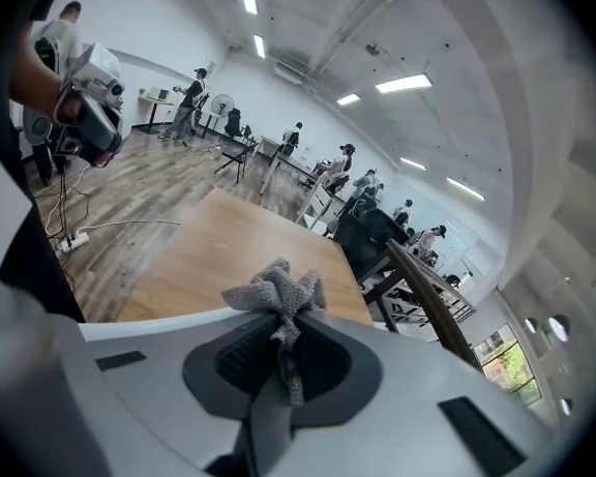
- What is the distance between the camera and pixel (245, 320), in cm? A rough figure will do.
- Around 9 cm
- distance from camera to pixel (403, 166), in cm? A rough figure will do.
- Around 506 cm
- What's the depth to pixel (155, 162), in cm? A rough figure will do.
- Around 167 cm
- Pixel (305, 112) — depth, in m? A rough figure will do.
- Around 4.25 m
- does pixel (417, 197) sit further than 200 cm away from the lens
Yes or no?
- Yes
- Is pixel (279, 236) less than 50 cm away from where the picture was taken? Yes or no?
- No
